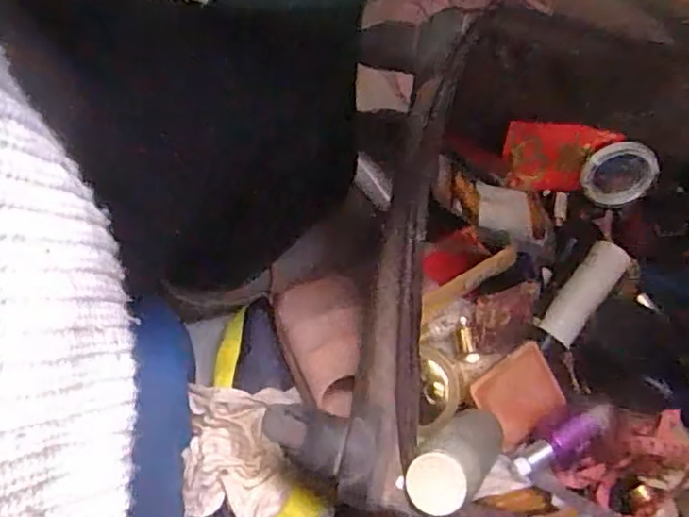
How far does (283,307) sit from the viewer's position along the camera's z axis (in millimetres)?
617

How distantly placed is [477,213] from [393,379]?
8.74 inches

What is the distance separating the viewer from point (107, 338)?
245 millimetres

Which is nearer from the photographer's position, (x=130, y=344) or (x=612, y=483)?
(x=130, y=344)

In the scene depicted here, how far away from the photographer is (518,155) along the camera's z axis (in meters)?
0.63

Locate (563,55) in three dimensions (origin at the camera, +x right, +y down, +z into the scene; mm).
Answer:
(188, -174, 550)

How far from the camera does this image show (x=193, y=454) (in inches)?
22.46

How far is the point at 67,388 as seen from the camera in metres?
0.22

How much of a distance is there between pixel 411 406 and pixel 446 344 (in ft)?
0.59

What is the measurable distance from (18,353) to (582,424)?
1.572 feet

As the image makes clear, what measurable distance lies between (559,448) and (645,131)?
0.30m

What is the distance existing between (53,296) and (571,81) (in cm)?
49.6

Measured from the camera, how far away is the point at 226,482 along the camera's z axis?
0.54 m

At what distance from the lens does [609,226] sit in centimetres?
64.9

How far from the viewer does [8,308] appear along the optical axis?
0.20m

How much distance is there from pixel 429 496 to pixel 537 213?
0.33 metres

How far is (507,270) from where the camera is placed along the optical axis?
0.61 metres

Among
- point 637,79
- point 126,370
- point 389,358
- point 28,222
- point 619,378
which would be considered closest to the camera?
point 28,222

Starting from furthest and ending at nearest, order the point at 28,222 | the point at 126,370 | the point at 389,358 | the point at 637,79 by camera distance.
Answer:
the point at 637,79, the point at 389,358, the point at 126,370, the point at 28,222

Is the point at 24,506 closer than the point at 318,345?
Yes

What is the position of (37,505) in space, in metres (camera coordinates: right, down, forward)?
(-0.101, 0.081, 0.212)

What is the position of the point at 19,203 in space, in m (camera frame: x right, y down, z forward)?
(-0.102, -0.017, 0.202)

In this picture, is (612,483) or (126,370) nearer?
(126,370)
